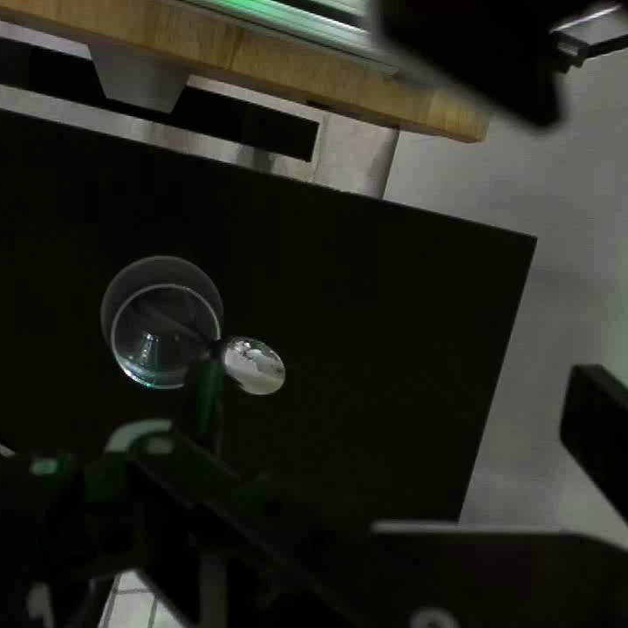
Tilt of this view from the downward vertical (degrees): 19 degrees
